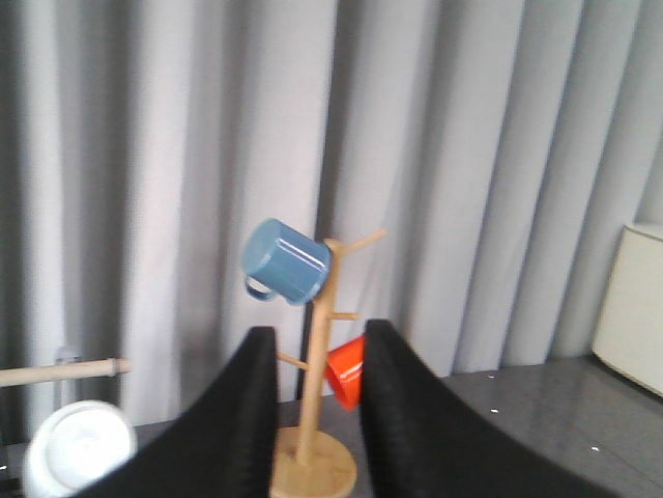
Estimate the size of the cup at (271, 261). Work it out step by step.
Real size: about 9.3 cm
Edge pixels: (244, 247), (321, 287)
Size in pixels = sqrt((321 - 244)^2 + (287 - 247)^2) = 87 px
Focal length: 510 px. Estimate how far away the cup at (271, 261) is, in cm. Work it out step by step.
Distance from the camera = focal length * real size / size in pixels = 510 * 9.3 / 87 = 54.5 cm
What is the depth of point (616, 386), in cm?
92.6
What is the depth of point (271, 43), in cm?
59.5
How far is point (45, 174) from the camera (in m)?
0.516
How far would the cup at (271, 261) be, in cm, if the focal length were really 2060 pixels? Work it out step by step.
Distance from the camera = focal length * real size / size in pixels = 2060 * 9.3 / 87 = 220.2 cm
